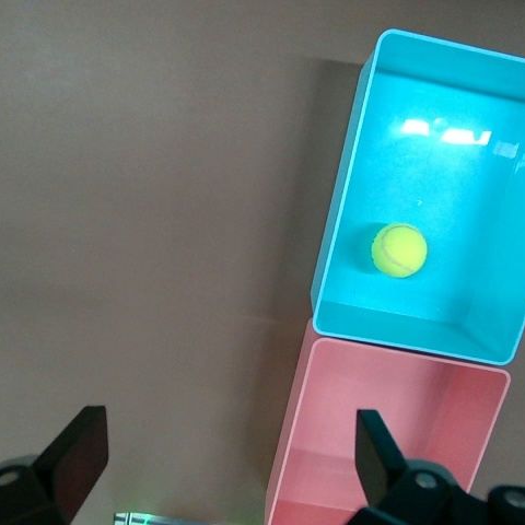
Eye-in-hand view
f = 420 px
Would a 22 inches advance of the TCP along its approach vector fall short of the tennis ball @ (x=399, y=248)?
no

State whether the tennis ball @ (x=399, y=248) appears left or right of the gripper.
Easy: right.

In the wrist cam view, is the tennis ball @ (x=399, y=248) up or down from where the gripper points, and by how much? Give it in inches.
Nudge it 1.5 inches up.

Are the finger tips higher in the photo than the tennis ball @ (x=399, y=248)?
No.

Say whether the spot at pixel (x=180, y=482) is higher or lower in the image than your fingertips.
In the image, the spot at pixel (x=180, y=482) appears lower than the fingertips.

